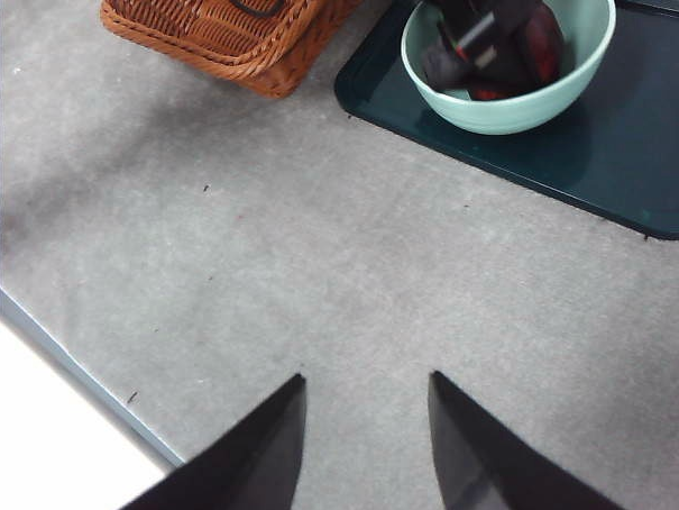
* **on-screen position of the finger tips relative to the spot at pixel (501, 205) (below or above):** Below
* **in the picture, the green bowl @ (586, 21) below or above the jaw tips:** Above
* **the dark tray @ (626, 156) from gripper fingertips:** 25.7 cm
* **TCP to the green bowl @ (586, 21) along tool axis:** 22.8 cm
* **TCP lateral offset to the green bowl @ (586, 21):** 13.0 cm to the right
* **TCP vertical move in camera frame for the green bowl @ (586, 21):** Up
